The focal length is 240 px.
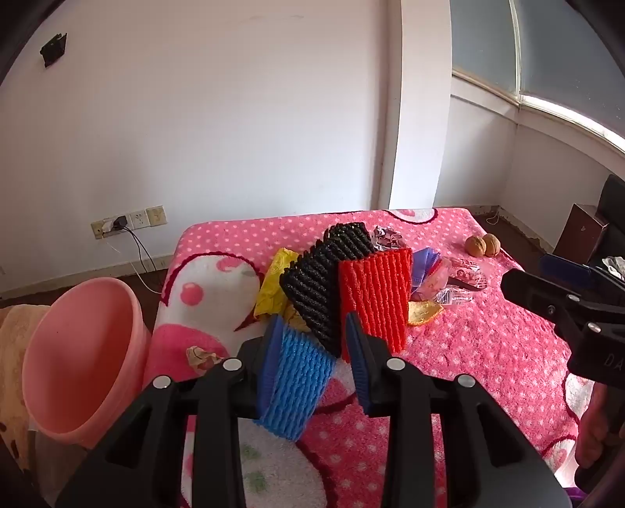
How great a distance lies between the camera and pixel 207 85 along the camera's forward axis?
0.631 metres

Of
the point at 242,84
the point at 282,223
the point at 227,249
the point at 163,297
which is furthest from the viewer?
the point at 242,84

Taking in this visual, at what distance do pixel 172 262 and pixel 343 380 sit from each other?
0.246m

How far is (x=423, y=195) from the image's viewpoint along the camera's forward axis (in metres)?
1.021

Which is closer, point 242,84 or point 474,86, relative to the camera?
point 242,84

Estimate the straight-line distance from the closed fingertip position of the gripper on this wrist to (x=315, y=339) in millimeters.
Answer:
68

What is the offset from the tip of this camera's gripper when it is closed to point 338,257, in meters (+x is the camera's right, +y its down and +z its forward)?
(0.018, -0.035, 0.040)

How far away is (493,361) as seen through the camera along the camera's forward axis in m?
0.172

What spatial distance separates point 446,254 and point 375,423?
0.852 feet

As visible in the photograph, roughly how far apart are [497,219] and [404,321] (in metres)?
1.927

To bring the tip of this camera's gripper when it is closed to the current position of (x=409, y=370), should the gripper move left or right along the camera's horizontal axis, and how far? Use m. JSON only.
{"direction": "right", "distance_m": 0.034}

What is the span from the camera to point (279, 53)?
2.047ft

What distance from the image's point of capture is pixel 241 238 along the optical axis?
1.070 feet

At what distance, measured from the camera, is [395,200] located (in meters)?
1.001

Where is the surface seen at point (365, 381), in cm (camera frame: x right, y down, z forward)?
(1.8, 4.4, 7.6)

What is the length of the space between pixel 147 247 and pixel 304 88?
95.8cm

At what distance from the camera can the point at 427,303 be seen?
0.234 m

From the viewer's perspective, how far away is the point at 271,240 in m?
0.333

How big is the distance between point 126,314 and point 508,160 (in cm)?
214.4

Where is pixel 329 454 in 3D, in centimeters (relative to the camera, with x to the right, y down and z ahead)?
(1.1, 13.7, 12.6)

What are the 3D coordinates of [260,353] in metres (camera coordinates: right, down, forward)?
(-0.021, 0.037, 0.087)

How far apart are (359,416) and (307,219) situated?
0.278 metres

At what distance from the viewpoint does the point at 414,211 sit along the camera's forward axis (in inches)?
15.30

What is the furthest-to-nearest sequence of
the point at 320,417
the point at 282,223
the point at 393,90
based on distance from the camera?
the point at 393,90 > the point at 282,223 > the point at 320,417

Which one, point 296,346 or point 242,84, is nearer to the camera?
point 296,346

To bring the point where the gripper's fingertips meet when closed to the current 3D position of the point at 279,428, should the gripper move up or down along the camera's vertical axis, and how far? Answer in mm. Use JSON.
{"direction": "down", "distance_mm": 67}
